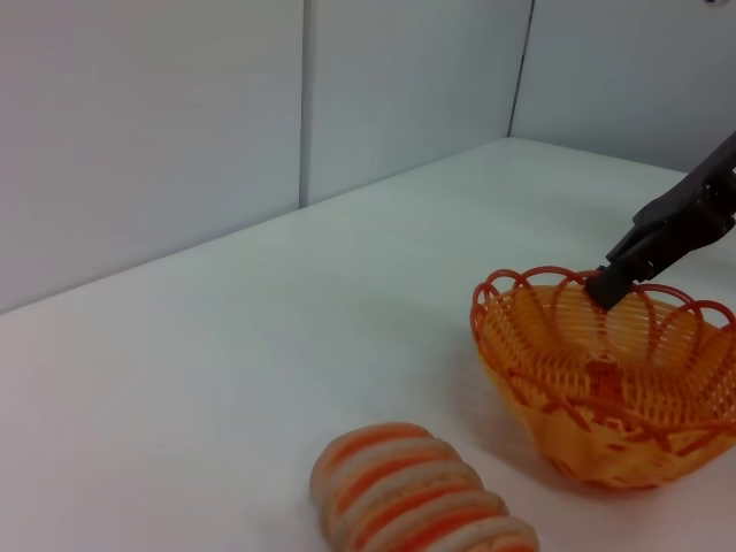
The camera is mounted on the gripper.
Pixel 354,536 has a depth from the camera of 9.2 inches.
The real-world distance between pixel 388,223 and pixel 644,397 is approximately 10.7 inches.
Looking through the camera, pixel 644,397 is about 13.8 inches away.
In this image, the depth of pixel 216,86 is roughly 18.6 inches.
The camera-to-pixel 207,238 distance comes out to 20.1 inches.
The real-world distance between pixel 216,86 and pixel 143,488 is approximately 11.3 inches.
